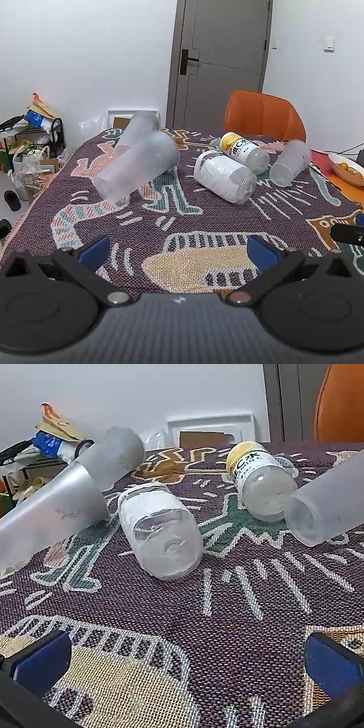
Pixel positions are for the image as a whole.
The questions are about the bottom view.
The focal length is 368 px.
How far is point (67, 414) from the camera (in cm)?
199.6
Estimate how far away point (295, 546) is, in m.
0.35
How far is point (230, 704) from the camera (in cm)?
21.7
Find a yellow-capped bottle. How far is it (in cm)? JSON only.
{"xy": [258, 479], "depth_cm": 38.5}
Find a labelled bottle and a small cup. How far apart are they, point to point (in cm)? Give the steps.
Labelled bottle: at (163, 536), depth ≈ 31.7 cm
Small cup: at (354, 489), depth ≈ 32.8 cm
Gap across the image ≈ 19.1 cm
Depth gap = 32.8 − 31.7 = 1.1 cm
Straight-line distance = √(gap across the image² + depth gap²) = √(19.1² + 1.1²) = 19.1 cm
